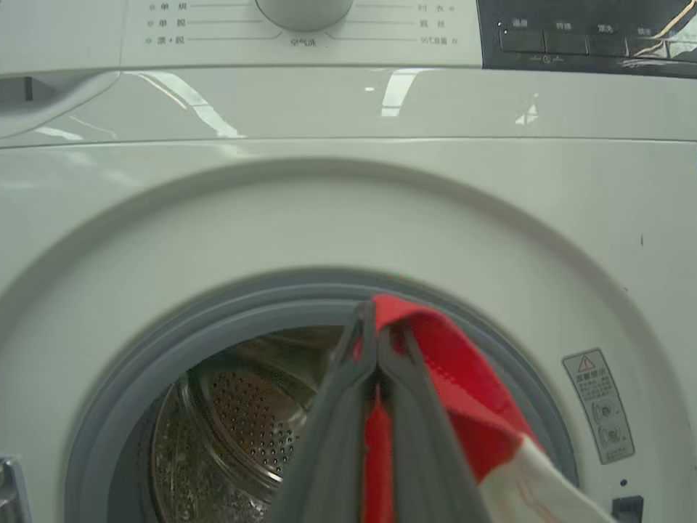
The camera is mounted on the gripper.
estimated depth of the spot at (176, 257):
223mm.
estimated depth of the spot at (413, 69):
208mm.
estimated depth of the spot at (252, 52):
217mm.
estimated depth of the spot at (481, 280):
210mm.
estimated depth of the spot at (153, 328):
227mm.
